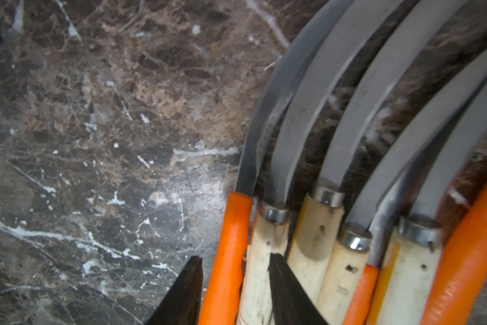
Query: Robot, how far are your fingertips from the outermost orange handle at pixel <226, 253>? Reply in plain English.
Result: Approximately 0.028m.
